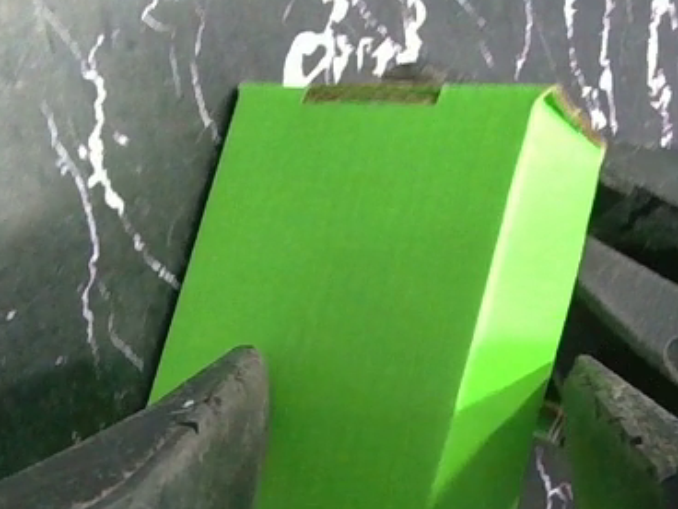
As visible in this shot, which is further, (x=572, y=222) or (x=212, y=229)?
(x=212, y=229)

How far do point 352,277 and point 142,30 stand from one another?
69 mm

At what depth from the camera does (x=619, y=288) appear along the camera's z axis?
0.150m

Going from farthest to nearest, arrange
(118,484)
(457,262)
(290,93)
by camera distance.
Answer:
(290,93), (457,262), (118,484)

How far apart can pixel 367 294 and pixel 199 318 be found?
0.043 metres

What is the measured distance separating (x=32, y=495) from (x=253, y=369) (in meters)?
0.059

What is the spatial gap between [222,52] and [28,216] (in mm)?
55

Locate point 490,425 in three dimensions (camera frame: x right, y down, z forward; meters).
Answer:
(0.026, 0.029, 0.134)

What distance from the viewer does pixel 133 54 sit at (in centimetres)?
16.7

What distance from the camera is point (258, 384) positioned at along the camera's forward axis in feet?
0.463

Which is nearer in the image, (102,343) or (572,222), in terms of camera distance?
(572,222)

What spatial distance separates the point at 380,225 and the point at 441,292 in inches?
0.74

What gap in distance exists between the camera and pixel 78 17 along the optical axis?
0.522 ft

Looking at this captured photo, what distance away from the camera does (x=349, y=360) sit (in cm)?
14.1

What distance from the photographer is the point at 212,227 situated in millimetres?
173

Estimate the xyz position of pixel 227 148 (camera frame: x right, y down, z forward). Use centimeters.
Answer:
(-2.4, -2.3, 17.7)

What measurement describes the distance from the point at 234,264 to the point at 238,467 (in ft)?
0.163

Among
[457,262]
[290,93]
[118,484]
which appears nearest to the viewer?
[118,484]

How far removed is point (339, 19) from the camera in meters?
0.203

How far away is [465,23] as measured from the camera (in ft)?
0.778

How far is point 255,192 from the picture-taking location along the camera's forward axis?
6.59 inches

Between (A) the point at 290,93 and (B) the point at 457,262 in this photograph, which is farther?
(A) the point at 290,93

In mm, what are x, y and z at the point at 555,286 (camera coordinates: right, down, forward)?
(40, 6, 142)
